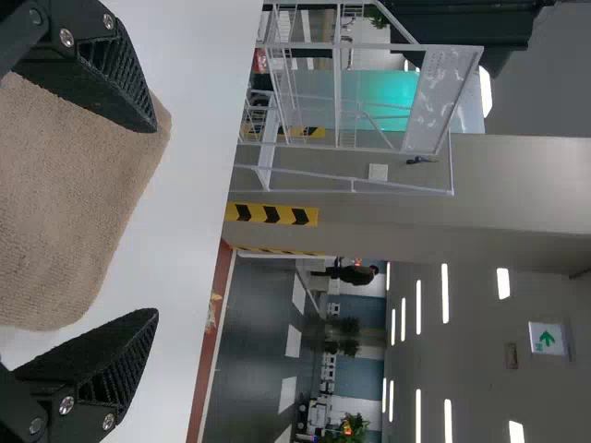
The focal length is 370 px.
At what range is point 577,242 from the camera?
2.16 meters

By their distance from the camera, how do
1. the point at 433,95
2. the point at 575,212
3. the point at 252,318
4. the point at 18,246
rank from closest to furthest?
the point at 18,246 → the point at 433,95 → the point at 575,212 → the point at 252,318

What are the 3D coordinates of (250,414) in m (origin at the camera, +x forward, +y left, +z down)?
(4.301, 0.583, 2.335)

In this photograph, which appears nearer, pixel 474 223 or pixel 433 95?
pixel 433 95

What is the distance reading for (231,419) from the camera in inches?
141.26

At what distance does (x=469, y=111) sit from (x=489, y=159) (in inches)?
33.39

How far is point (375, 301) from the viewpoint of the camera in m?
12.03

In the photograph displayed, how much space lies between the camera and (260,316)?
14.883 feet

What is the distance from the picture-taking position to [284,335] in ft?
20.40

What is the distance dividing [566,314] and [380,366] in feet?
31.61

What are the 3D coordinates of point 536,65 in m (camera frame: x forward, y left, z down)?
(3.627, -2.379, -1.560)

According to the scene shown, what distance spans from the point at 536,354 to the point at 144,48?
3869 mm

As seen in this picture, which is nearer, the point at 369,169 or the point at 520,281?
the point at 369,169

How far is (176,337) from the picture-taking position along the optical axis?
49.0 cm

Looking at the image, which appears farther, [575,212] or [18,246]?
[575,212]

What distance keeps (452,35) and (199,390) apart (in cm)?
288.6

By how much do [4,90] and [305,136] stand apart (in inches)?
94.53

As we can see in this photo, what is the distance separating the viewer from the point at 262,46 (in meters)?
1.42

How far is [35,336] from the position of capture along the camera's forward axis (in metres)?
0.27

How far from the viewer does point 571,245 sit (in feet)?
7.25

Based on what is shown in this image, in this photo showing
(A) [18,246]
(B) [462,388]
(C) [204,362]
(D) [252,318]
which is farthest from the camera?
(B) [462,388]

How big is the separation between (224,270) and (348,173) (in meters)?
1.40

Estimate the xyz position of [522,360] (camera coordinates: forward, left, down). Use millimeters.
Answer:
(3443, -2125, 1353)
